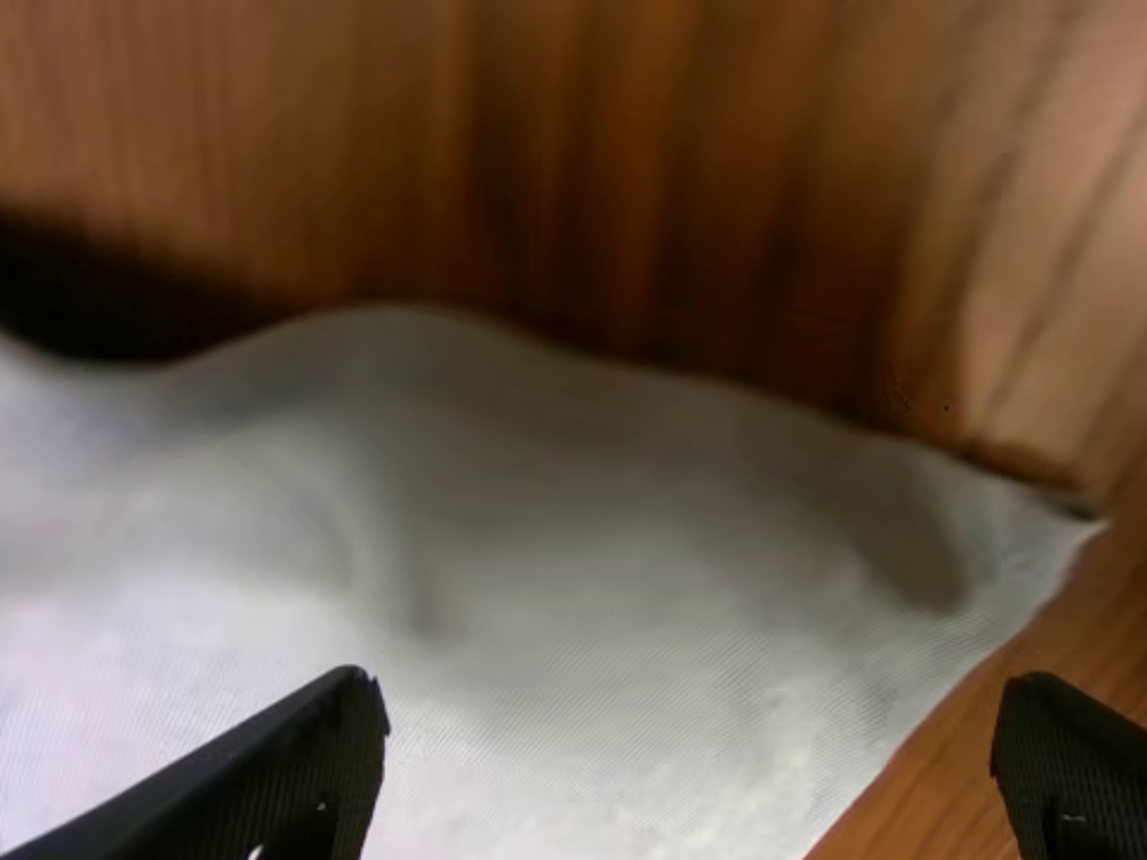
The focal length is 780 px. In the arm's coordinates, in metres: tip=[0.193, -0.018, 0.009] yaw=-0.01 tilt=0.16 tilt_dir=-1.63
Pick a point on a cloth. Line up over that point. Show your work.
Cloth: at (665, 586)
Spot straight below the gripper: (689, 593)
Offset right in the image ~ -0.003 m
Offset up in the image ~ 0.002 m
Image right, in the arm's axes = (cos(yaw), sin(yaw)) = (cos(-0.01), sin(-0.01)) = (1.000, -0.010)
Image up, in the arm's axes = (-sin(yaw), cos(yaw)) = (0.010, 1.000)
Move = offset right * image right + offset up * image up = -0.003 * (1.000, -0.010) + 0.002 * (0.010, 1.000) = (-0.003, 0.002) m
Target = tip + move = (0.193, -0.018) + (-0.003, 0.002) = (0.190, -0.016) m
Distance to move = sqrt((-0.003)**2 + 0.002**2) = 0.004 m
Lined up to begin with (within 0.02 m)? 0.004 < 0.02, so yes
